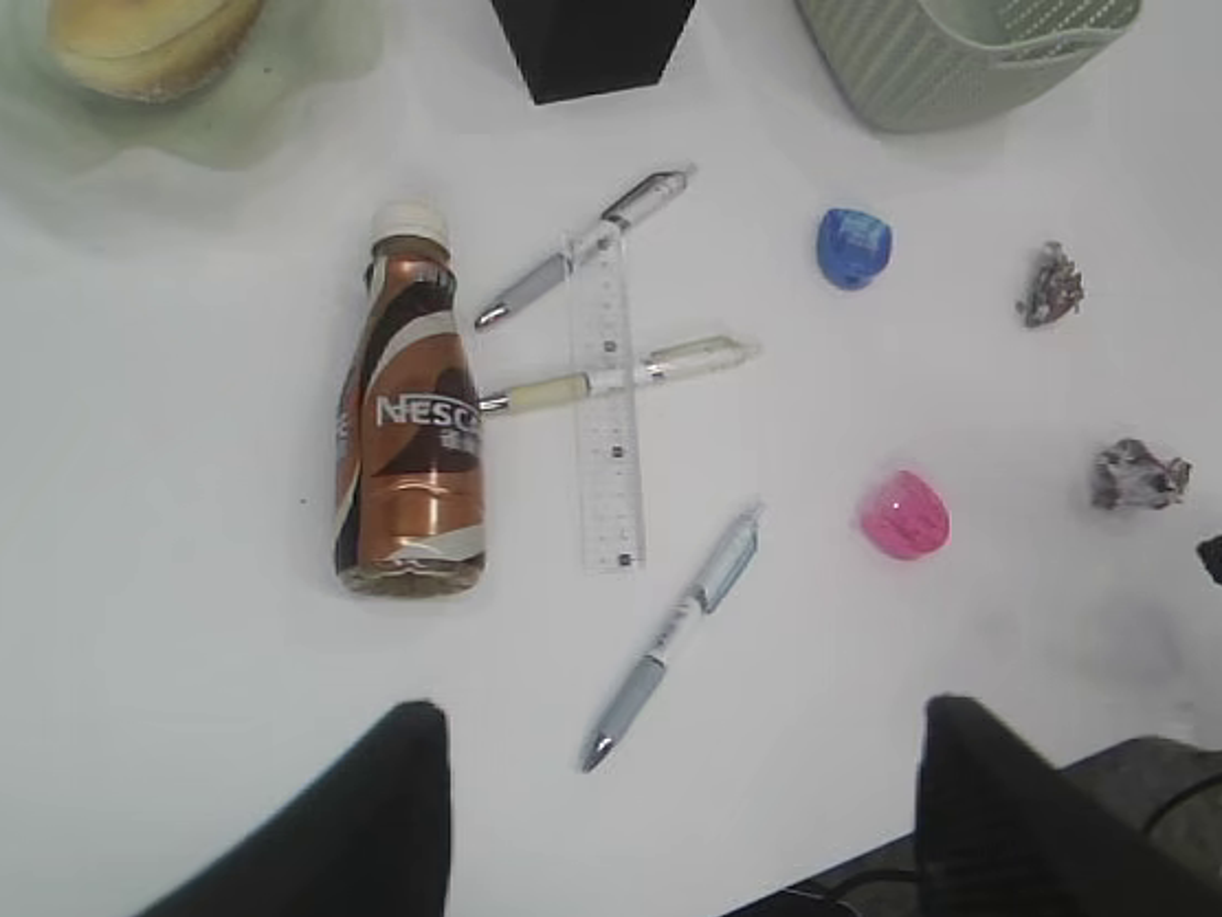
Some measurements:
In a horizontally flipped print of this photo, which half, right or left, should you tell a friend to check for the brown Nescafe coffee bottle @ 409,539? Right.
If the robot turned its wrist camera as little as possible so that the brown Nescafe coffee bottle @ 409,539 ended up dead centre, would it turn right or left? Left.
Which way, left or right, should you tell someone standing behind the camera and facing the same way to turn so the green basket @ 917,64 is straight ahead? Right.
